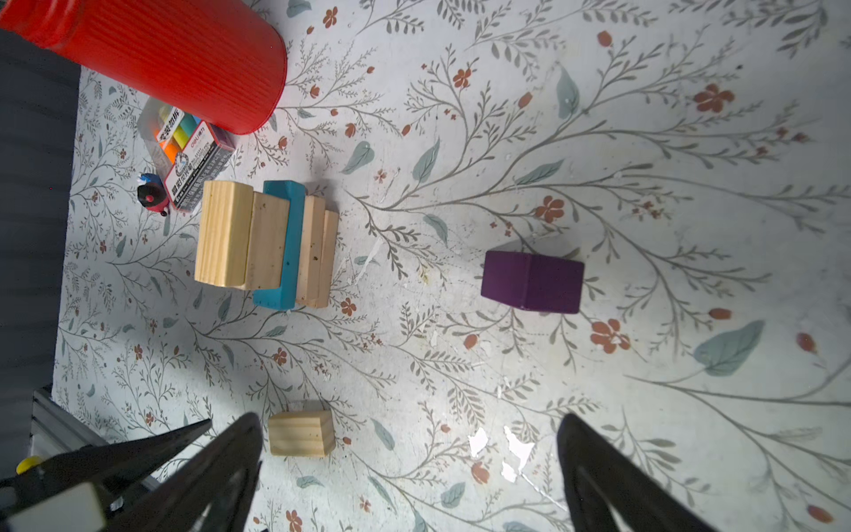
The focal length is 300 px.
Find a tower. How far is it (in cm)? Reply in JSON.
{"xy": [267, 242], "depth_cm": 20.2}
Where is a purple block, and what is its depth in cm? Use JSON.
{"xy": [532, 280], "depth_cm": 16.1}
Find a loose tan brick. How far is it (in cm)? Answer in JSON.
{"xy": [302, 433], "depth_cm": 24.3}
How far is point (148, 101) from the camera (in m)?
0.352
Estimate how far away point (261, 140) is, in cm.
29.5
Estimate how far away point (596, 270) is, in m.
0.173
